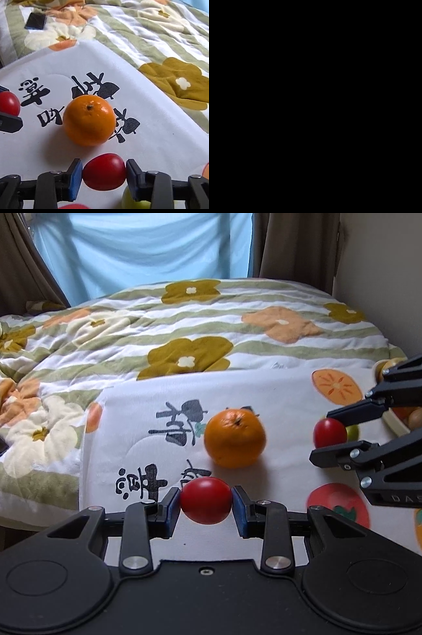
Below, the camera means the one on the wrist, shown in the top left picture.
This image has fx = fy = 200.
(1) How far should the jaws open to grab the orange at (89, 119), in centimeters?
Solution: approx. 6.1 centimeters
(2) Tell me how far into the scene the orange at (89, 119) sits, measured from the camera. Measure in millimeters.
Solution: approx. 207 millimeters
